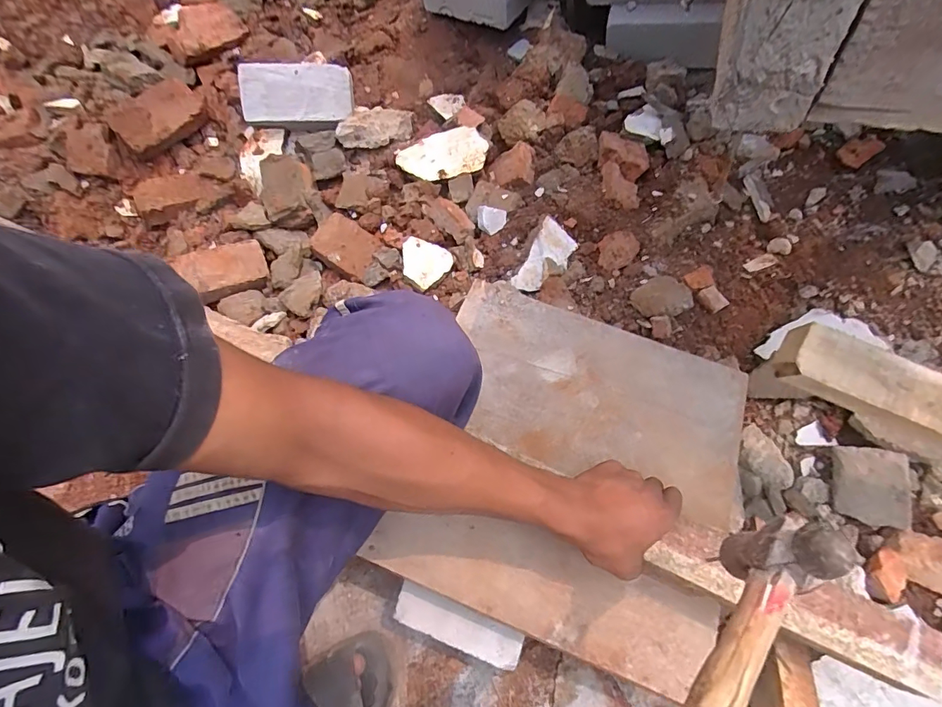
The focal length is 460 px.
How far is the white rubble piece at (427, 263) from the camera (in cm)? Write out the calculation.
Endpoints: (423, 240), (423, 291)
True size ≈ 8.6 cm
Apparent size = 291 - 240 = 51 px
Depth = focal length · true size / apparent size = 460 · 8.6 / 51 = 77.6 cm
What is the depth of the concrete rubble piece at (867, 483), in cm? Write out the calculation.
Endpoints: (831, 488), (912, 488)
True size ≈ 10.6 cm
Apparent size = 912 - 831 = 81 px
Depth = focal length · true size / apparent size = 460 · 10.6 / 81 = 60.2 cm
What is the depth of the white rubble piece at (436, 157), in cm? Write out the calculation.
Endpoints: (396, 164), (488, 142)
True size ≈ 17.7 cm
Apparent size = √((488 - 396)² + (164 - 142)²) = 95 px
Depth = focal length · true size / apparent size = 460 · 17.7 / 95 = 85.7 cm
